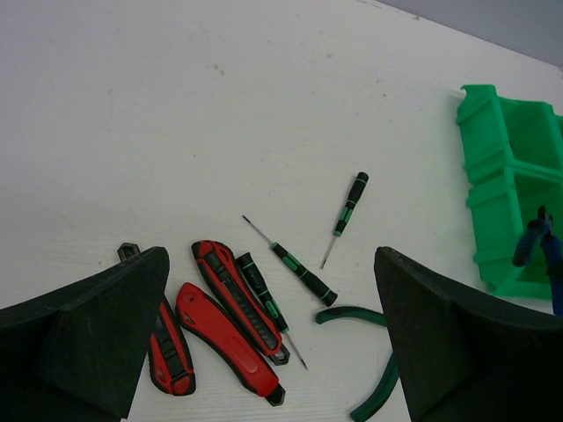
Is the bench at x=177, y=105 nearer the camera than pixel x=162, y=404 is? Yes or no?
no
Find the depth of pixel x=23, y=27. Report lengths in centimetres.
38
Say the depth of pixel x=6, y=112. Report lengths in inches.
14
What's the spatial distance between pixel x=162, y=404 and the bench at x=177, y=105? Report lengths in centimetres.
33
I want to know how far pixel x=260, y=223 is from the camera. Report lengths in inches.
16
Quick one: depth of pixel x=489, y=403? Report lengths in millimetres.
71
